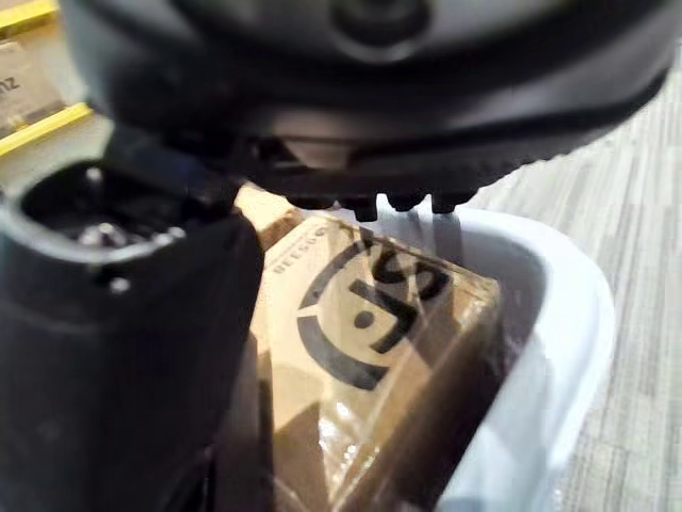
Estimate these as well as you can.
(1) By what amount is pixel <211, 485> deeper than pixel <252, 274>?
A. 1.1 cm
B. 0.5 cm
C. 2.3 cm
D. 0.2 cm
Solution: C.
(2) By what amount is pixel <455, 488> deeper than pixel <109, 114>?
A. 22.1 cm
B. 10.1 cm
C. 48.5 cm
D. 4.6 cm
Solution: D.
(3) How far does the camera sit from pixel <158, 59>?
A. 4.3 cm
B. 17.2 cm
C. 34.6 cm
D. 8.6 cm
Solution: A.
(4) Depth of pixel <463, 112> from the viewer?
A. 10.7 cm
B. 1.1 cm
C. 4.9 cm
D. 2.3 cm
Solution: C.
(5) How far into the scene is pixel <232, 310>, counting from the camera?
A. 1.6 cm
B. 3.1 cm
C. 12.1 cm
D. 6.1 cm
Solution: D.
